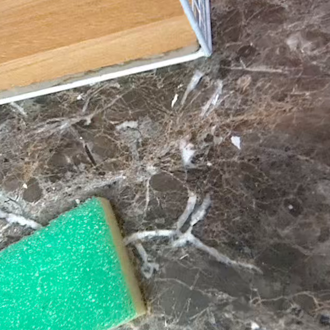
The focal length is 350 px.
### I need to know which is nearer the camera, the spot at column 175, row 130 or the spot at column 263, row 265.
The spot at column 263, row 265

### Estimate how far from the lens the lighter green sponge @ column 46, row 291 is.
20.8 centimetres

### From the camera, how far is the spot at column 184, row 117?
22.8 centimetres

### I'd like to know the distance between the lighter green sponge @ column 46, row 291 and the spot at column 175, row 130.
12.0 centimetres

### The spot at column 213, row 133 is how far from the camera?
21.8 centimetres

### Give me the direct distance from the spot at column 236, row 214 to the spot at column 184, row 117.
6.8 centimetres

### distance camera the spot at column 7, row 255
22.3 centimetres

